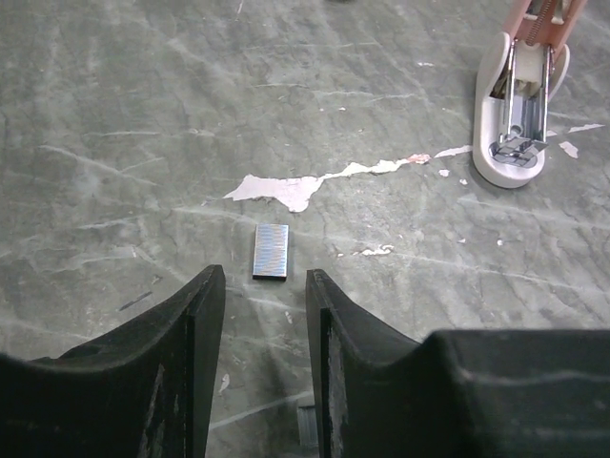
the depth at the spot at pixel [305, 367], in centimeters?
That's 14.4 centimeters.

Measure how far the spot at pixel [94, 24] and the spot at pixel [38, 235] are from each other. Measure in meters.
Straight line: 0.110 meters.

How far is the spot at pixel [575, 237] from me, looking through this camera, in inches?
I'd estimate 6.8 inches.

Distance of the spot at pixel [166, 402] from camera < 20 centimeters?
yes

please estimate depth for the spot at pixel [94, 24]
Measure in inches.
Roughly 7.6 inches from the viewpoint.

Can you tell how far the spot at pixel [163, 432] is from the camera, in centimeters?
The camera is 6.9 centimeters from the spot at pixel [163, 432].

